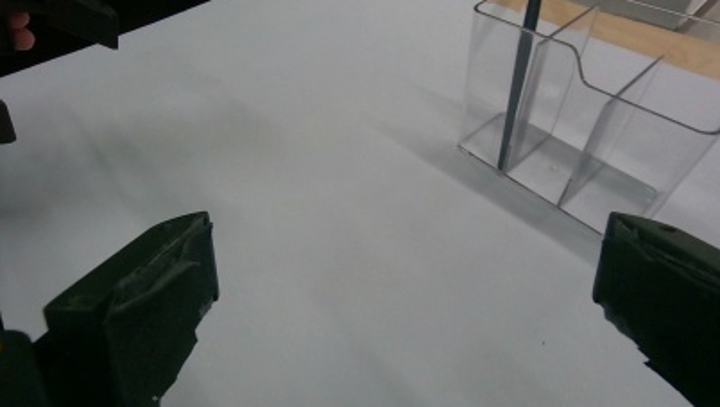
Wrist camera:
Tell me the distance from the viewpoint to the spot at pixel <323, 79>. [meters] about 0.357 meters
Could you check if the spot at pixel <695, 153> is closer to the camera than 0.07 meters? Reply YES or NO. NO
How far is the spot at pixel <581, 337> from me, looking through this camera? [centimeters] about 19.1 centimeters
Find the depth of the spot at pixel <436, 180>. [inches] about 10.5 inches
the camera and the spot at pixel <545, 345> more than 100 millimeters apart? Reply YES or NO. YES
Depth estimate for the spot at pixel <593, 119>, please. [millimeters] about 191 millimeters
